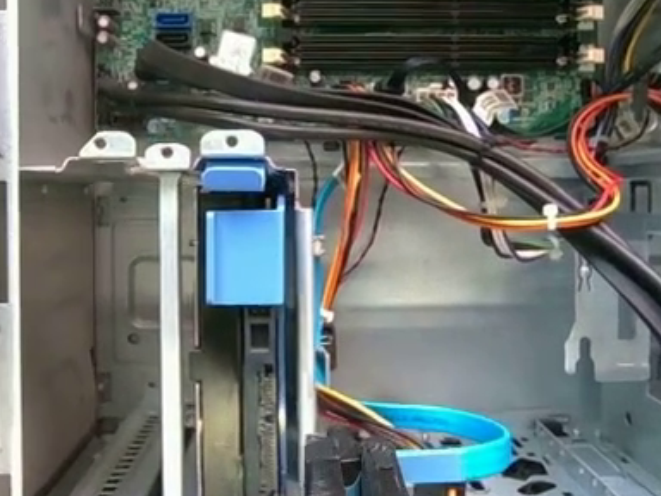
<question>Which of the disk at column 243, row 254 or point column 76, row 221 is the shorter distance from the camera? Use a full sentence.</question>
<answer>In this photo, of the disk at column 243, row 254 and point column 76, row 221, the one closer to the camera is the disk at column 243, row 254.</answer>
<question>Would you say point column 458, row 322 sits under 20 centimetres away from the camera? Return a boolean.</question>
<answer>false</answer>
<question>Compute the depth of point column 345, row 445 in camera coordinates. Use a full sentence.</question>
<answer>From the viewpoint of this photo, point column 345, row 445 is 16.3 centimetres away.</answer>
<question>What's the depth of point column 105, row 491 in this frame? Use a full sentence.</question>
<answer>The distance between the lens and point column 105, row 491 is 24.4 centimetres.</answer>
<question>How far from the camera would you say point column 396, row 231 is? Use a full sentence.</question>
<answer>The camera sees point column 396, row 231 at a depth of 35.0 centimetres.</answer>
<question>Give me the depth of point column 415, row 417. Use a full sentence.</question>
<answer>From where the picture was taken, point column 415, row 417 is about 23.8 centimetres away.</answer>
